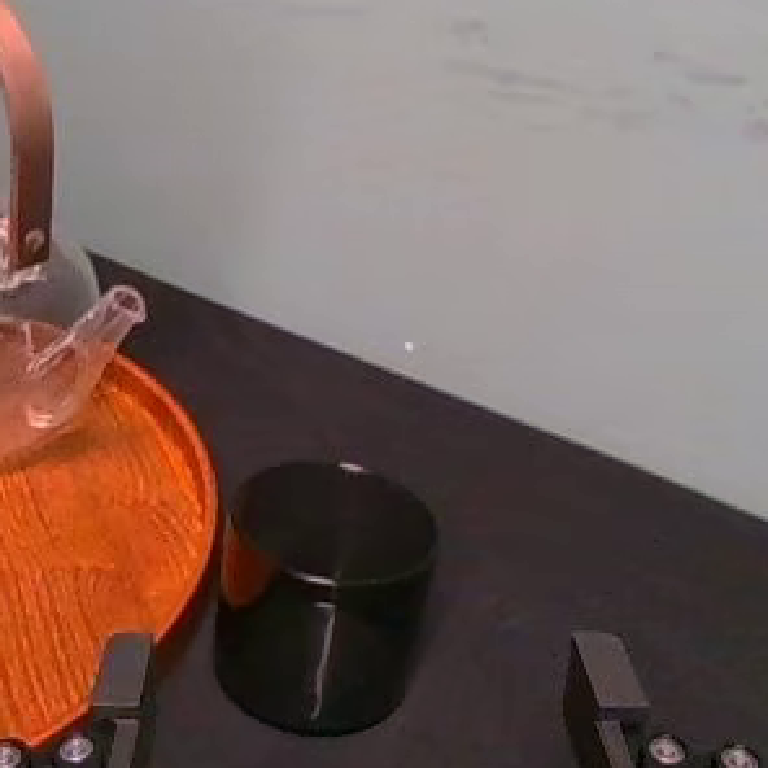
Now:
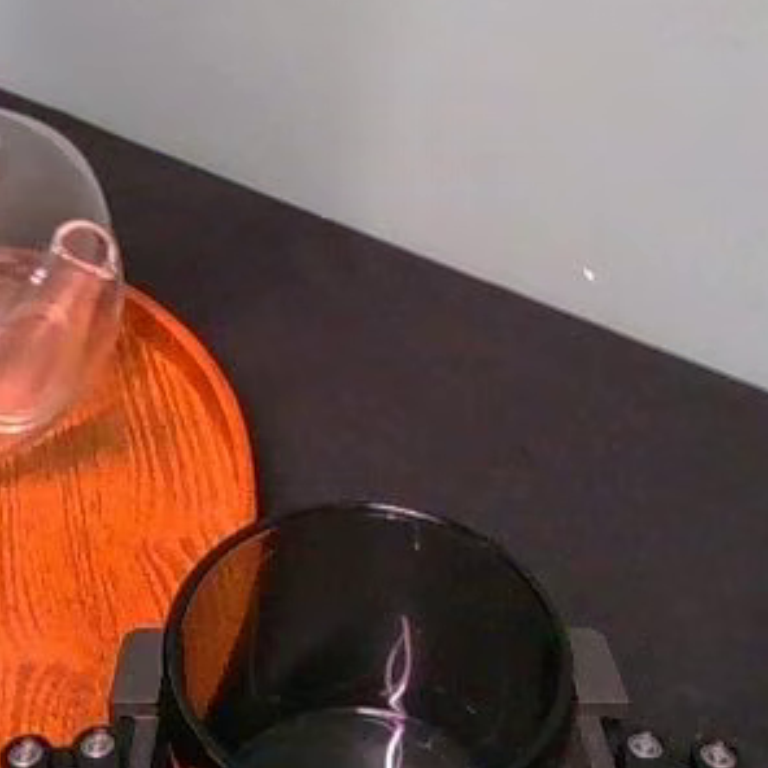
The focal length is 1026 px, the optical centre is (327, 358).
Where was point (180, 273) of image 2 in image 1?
hidden
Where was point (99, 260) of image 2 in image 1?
[134, 311]
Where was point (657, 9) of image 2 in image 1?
[459, 171]
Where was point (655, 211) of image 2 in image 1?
[456, 302]
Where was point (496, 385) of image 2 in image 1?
[353, 415]
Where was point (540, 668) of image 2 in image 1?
[412, 527]
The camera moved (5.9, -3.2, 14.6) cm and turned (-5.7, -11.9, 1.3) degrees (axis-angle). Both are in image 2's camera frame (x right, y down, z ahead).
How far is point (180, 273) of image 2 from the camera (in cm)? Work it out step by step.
In image 1: hidden, so can't triangulate
Depth by eye: about 41.3 cm
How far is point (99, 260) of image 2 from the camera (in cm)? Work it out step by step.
In image 1: (134, 311)
Lens distortion: small
Corrected for the turn = (134, 311) rotated by (5.7, 11.9, -1.3) degrees = (347, 211)
Disparity in x = 347 - 99 = 248 px
Pixels from centre = 347 - 327 = 20 px
Depth = (focal length * move right - pixels from centre * move ahead) / disparity = (1026 * 5.9 - 20 * 14.6) / 248 = (6053.4 - 292) / 248 = 5761.4 / 248 = 23.2 cm
